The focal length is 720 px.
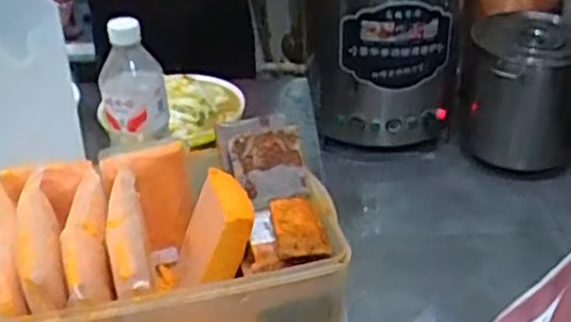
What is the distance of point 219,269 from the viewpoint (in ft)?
2.20

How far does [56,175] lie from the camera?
2.280ft

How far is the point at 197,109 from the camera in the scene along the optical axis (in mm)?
1004

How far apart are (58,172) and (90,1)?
3.282 ft

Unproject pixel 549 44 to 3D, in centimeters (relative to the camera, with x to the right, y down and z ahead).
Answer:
(75.1, -33.2, 201.5)

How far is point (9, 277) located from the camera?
1.846 ft

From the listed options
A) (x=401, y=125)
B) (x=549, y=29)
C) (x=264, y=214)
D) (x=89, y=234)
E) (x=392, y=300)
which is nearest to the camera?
(x=89, y=234)

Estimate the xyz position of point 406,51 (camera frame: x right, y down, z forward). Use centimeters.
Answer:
(35.1, -31.6, 208.6)

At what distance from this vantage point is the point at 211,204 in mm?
683

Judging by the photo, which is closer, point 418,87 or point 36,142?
point 36,142

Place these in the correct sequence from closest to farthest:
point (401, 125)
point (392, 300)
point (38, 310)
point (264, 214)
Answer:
point (38, 310), point (264, 214), point (392, 300), point (401, 125)

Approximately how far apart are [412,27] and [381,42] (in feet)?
0.32

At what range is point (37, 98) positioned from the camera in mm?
745

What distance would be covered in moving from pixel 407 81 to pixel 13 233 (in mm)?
1664

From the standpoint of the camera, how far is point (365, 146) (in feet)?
7.87

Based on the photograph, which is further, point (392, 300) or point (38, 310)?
point (392, 300)

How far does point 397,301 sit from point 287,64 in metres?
0.87

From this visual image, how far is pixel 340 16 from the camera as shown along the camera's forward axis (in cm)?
202.1

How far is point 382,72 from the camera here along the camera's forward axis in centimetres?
213.3

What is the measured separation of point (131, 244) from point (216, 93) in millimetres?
481

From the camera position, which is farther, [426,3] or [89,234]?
[426,3]

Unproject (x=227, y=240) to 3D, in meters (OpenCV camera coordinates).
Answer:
(-0.052, 0.072, 0.660)

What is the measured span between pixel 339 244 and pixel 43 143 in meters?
0.34
